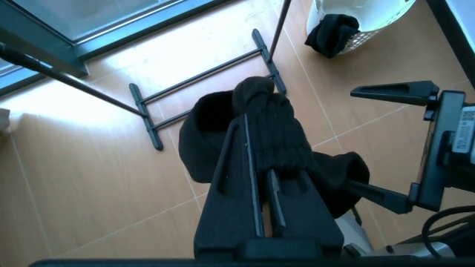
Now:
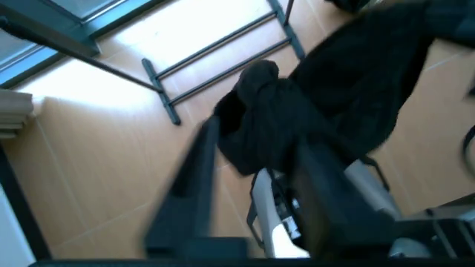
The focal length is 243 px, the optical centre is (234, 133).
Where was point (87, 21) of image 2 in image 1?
[79, 44]
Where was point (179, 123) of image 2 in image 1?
[161, 148]
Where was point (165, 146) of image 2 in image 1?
[145, 170]
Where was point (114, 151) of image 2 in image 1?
[91, 173]
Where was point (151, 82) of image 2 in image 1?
[136, 107]
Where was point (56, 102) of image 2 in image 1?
[35, 119]
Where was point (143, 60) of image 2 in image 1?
[131, 84]
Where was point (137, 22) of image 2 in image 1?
[128, 48]
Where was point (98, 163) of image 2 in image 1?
[72, 185]
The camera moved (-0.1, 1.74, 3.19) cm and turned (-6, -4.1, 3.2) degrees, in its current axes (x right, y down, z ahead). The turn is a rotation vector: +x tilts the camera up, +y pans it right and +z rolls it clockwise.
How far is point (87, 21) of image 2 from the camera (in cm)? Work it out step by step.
In image 1: (79, 44)
Lens distortion: small
Without the rotation = (79, 44) rotated by (6, 4.1, -3.2) degrees = (91, 27)
Parallax in y = 27 − 21 = 6 px, too small to triangulate
Estimated depth ≈ 128.3 cm
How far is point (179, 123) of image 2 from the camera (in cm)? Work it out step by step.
In image 1: (161, 148)
Lens distortion: small
Without the rotation = (161, 148) rotated by (6, 4.1, -3.2) degrees = (180, 126)
Parallax in y = 126 − 123 = 3 px, too small to triangulate
Estimated depth ≈ 128.8 cm
